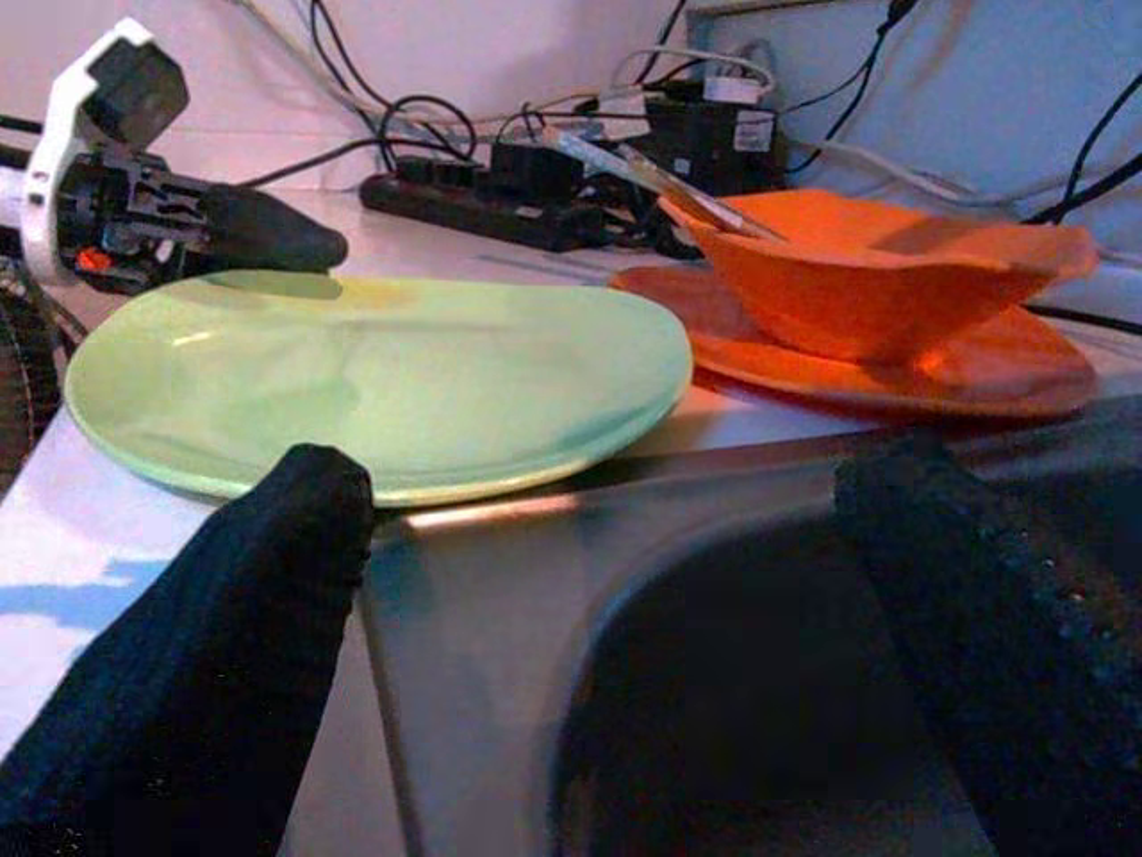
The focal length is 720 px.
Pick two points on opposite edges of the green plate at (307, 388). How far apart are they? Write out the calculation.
True size: about 19.9 cm
Edges: (66, 377), (672, 405)
Size in the image = sqrt((672 - 66)^2 + (405 - 377)^2) = 607 px
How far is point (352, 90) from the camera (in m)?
0.73
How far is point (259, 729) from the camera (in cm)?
6.8
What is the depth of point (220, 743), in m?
0.06
